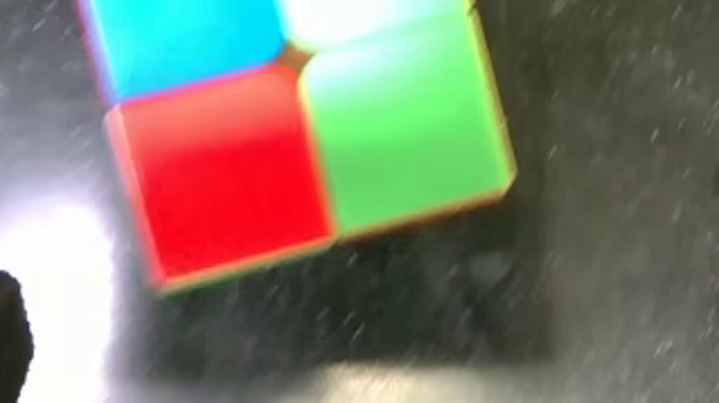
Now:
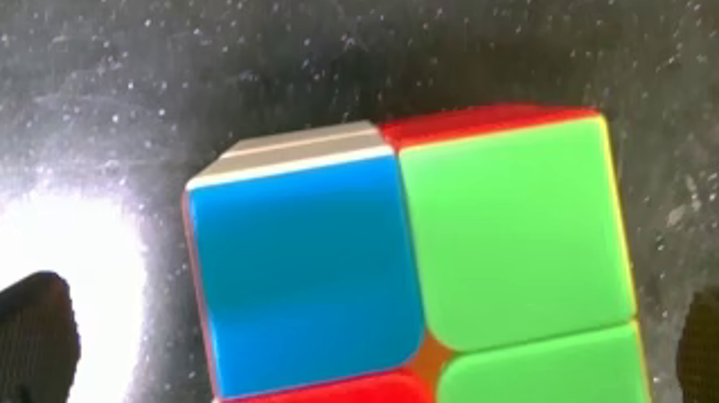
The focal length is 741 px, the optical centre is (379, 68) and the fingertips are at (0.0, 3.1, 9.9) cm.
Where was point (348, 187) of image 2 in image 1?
out of view
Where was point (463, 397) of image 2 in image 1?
[323, 88]
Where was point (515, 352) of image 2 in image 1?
[365, 46]
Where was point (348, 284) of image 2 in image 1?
out of view
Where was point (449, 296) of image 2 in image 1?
[305, 1]
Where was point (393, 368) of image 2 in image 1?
[260, 66]
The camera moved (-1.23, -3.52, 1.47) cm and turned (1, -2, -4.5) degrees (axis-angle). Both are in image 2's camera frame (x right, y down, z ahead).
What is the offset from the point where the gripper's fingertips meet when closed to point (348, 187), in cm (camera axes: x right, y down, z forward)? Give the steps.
Match in image 1: out of view, so can't triangulate
Depth by eye ≈ 8.4 cm
Right of the camera = (x − centre x) × depth ÷ focal length = (348 − 379) × 8.4 ÷ 741 = -0.4 cm
Down from the camera = (y − centre y) × depth ÷ focal length = (187 − 68) × 8.4 ÷ 741 = 1.3 cm
From the fingertips = (right, down, depth) − fingertips = (-0.4, 1.3, 8.4) − (0.0, 3.1, 9.9) = (-0.4, -1.8, -1.5) cm
Between the fingers? no
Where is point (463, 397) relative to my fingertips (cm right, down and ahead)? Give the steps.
Match in image 1: (323, 88)
Lens distortion: small
Without the rotation = (323, 88) rotated by (-1, 2, 4.5) degrees = (347, 97)
Parallax in y = 97 − 397 = -300 px
Pixels from centre = 97 − 68 = 29 px
Depth = (focal length × move down − pixels from centre × move ahead) ÷ parallax = (741 × (-3.52) − 29 × 1.47) ÷ (-300) = (-2608.32 − 42.63) ÷ (-300) = -2650.95 ÷ (-300) = 8.8 cm
Right of the camera = (x − centre x) × depth ÷ focal length = (463 − 379) × 8.8 ÷ 741 = 1.0 cm
Down from the camera = (y − centre y) × depth ÷ focal length = (397 − 68) × 8.8 ÷ 741 = 3.9 cm
From the fingertips = (right, down, depth) − fingertips = (1.0, 3.9, 8.8) − (0.0, 3.1, 9.9) = (1.0, 0.8, -1.1) cm
Between the fingers? yes
